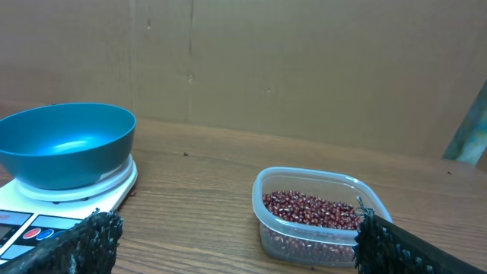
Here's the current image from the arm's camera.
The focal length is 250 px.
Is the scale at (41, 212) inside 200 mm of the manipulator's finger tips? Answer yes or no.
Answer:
no
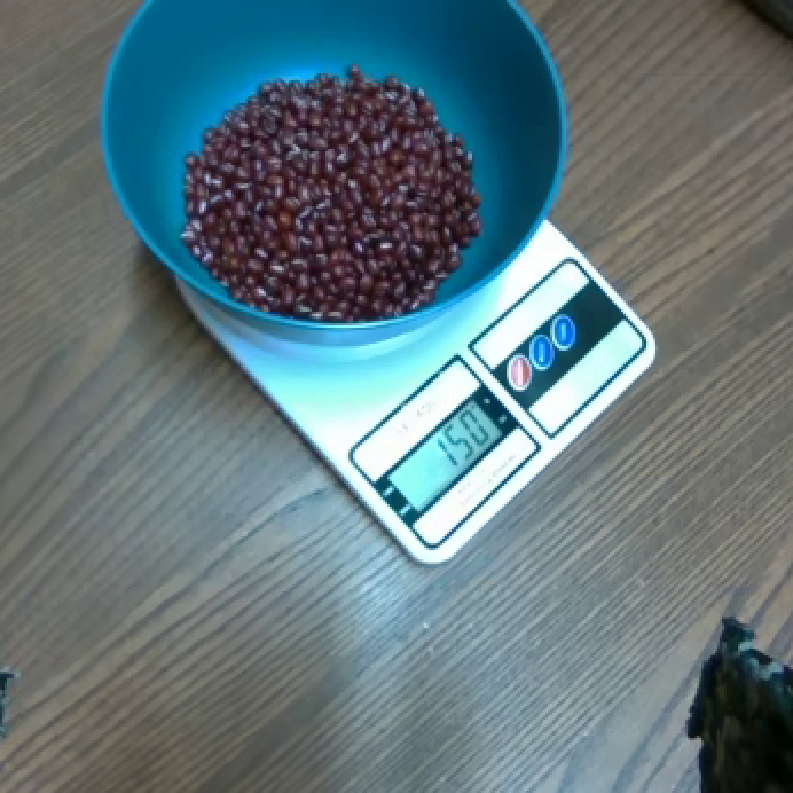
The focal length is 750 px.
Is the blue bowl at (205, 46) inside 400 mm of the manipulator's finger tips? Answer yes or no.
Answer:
yes
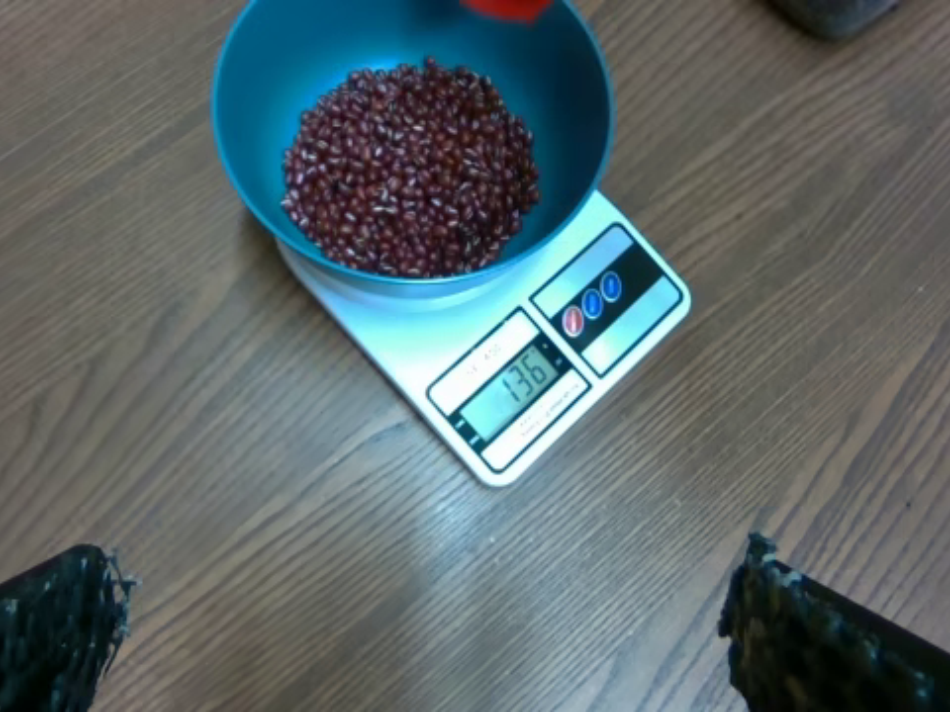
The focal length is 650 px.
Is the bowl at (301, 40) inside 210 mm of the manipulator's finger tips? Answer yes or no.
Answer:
no
